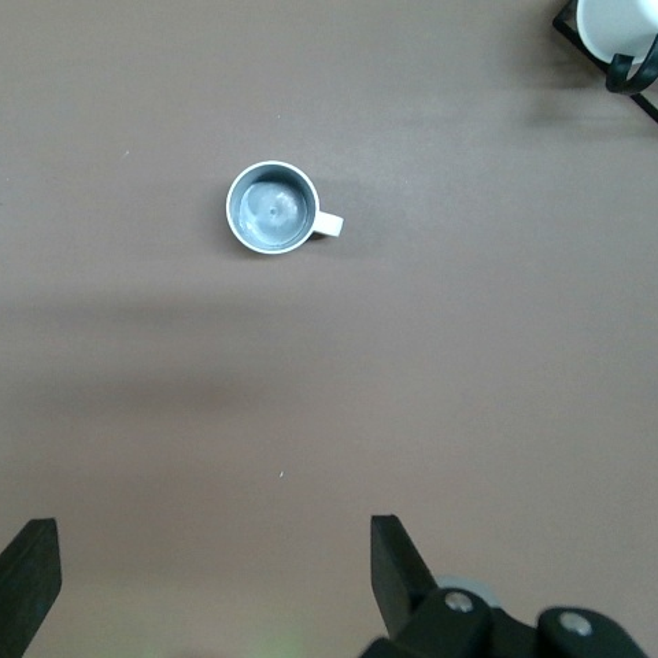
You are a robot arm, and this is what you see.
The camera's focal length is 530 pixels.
Q1. For alignment with the cup at pixel x=276, y=210, what lateral step should the arm take?
A1. Right by 40 mm

Q2. How far in the gripper's pointing direction does the cup at pixel x=276, y=210 lie beyond the fingertips?
A2. ~410 mm

Q3. vertical gripper-frame offset to the cup at pixel x=276, y=210?
A3. Up by 139 mm

